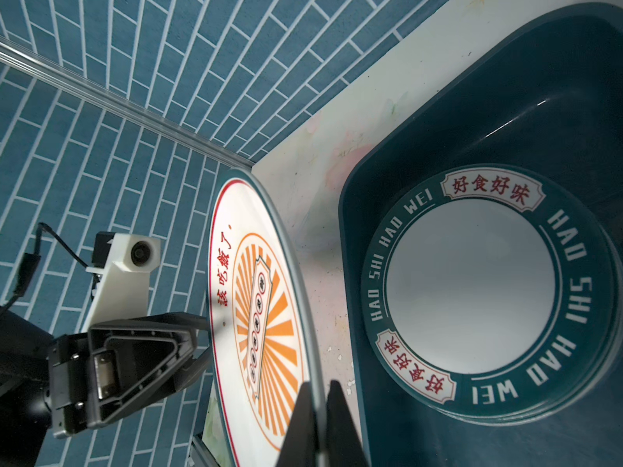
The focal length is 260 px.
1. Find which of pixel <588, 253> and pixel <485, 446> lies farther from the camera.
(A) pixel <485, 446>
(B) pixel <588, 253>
(A)
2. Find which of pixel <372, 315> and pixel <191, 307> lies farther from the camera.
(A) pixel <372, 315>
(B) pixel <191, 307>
(B)
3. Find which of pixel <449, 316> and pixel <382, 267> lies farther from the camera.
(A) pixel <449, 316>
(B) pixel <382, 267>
(B)
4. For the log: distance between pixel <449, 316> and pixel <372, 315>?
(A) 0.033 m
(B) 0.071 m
(B)
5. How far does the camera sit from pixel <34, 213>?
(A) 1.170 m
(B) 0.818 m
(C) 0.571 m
(C)
